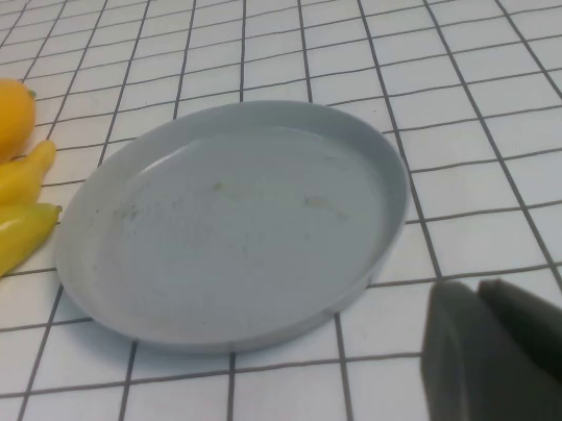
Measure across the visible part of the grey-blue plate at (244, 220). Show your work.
True span: about 19.0 cm
Edges: (56, 255), (407, 200)
Span in pixels = sqrt((407 - 56)^2 + (255 - 200)^2) = 355 px
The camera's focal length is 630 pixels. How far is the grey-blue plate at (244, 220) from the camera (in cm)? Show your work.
Depth = focal length * true span / span in pixels = 630 * 19.0 / 355 = 33.7 cm
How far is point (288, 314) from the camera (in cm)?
30.4
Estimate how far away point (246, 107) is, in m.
0.421
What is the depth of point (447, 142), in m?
0.377
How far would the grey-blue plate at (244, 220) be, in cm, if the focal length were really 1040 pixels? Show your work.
Depth = focal length * true span / span in pixels = 1040 * 19.0 / 355 = 55.7 cm
